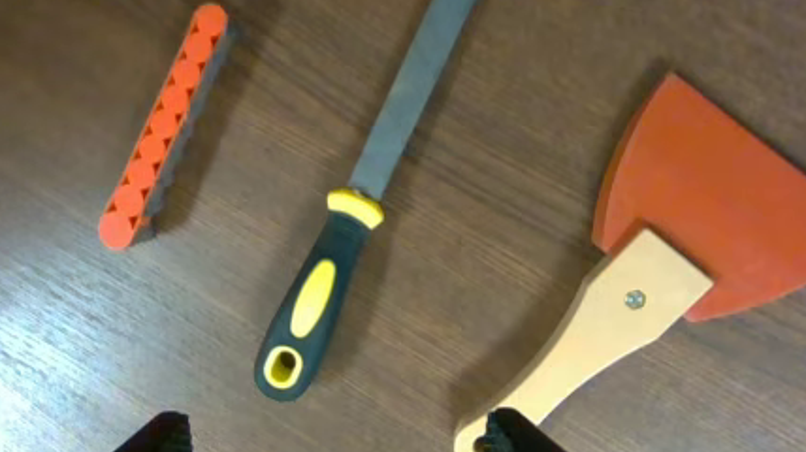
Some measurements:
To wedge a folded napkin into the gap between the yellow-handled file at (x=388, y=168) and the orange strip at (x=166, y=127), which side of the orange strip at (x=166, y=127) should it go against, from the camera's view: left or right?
right
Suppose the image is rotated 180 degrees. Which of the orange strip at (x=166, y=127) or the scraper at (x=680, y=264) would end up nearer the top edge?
the scraper
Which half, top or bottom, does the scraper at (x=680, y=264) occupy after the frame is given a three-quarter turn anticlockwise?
bottom
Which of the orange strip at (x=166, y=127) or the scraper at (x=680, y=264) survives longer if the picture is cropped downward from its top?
the scraper
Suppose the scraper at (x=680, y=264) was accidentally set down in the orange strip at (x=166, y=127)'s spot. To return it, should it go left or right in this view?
right
